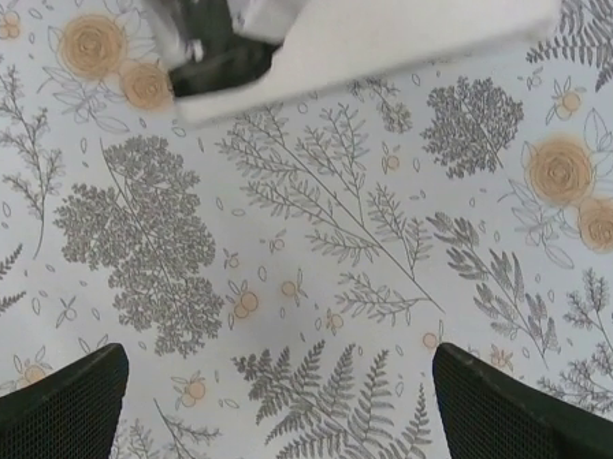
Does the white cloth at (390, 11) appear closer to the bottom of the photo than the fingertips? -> No.
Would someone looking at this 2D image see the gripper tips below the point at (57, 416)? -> No.
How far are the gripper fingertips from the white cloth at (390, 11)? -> About 0.26 metres straight-line.
